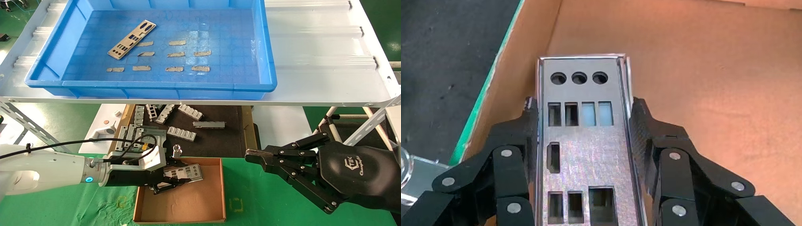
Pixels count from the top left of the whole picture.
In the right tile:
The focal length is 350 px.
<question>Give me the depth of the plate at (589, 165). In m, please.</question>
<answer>0.160 meters</answer>
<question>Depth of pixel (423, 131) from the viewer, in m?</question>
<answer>0.251 meters</answer>
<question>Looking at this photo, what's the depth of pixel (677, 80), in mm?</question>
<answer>247 millimeters</answer>
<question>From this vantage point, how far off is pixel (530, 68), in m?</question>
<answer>0.224 meters</answer>
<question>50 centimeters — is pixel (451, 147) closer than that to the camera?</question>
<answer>yes</answer>
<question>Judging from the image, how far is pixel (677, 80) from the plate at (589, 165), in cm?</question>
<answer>11.5 centimeters</answer>
